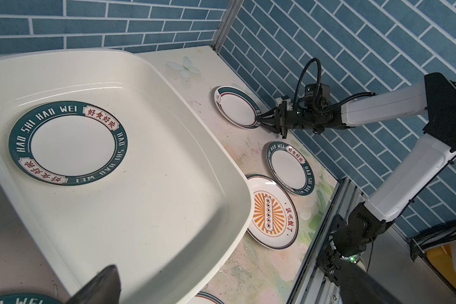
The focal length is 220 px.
### Sideways, where's the plastic bin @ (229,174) compared to the fingertips? Give it in m.
0.005 m right

### Project the fingertip-to-plastic bin vector onto the approach axis: how long is it? Give it in m.
0.343 m

